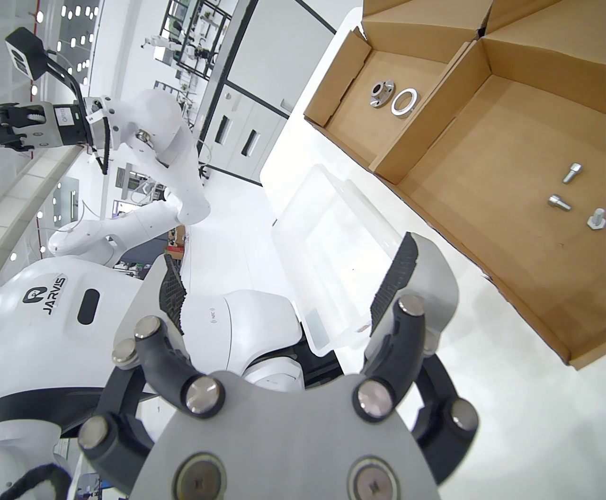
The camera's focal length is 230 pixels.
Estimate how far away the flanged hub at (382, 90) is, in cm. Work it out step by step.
Actual size ≈ 4.8 cm
Edge pixels: (380, 106), (384, 81)
Apparent size = √((384 - 380)² + (106 - 81)²) = 25 px
Distance from the camera = focal length · actual size / apparent size = 230 · 4.8 / 25 = 44.2 cm
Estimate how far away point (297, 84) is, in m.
0.933
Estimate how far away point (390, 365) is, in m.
0.063
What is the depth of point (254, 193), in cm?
297.6
